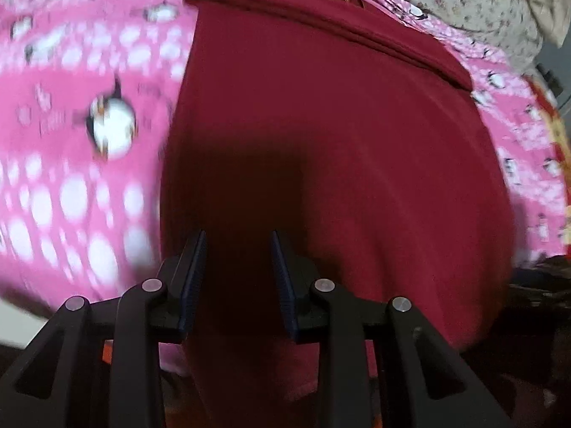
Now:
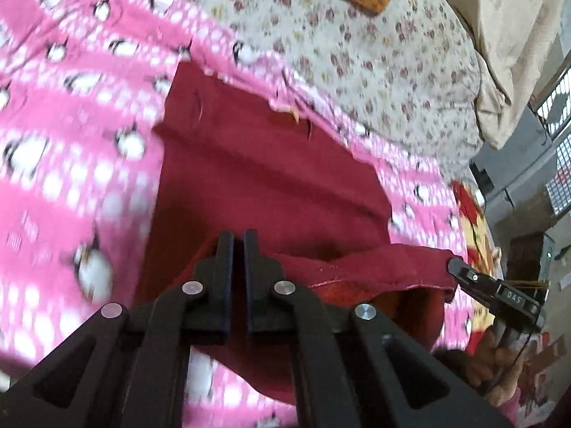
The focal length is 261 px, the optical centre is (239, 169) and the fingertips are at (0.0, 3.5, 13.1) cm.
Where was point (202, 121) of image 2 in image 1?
out of view
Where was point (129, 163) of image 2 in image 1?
[159, 24]
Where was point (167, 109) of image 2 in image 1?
out of view
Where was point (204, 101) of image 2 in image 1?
out of view
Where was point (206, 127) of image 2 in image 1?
out of view
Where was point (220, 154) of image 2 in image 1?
[261, 4]
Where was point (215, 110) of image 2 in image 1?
out of view
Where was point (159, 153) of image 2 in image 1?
[193, 14]
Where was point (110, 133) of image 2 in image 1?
[138, 10]
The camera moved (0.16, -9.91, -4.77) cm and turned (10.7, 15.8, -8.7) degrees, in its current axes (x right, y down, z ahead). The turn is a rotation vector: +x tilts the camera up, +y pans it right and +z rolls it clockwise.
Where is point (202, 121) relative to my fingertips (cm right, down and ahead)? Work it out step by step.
In image 1: out of view, so can't triangulate
Estimated depth ≈ 28.9 cm
Right of the camera = (x - centre x) * depth / focal length = (202 - 239) * 28.9 / 261 = -4.1 cm
Down from the camera = (y - centre y) * depth / focal length = (121 - 169) * 28.9 / 261 = -5.3 cm
From the fingertips = (right, down, depth) - fingertips = (-4.1, -5.3, 28.9) - (0.0, 3.5, 13.1) = (-4.1, -8.8, 15.8) cm
Is that point where the fingertips would close? no
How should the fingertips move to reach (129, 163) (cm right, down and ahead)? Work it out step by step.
In image 1: (159, 24)
Lens distortion: too large to triangulate
Estimated depth ≈ 24.2 cm
Right of the camera ≈ -10.9 cm
Down from the camera ≈ -0.5 cm
From the fingertips = (right, down, depth) - fingertips = (-10.9, -0.5, 24.2) - (0.0, 3.5, 13.1) = (-10.9, -4.0, 11.1) cm
Is that point where the fingertips would close? no
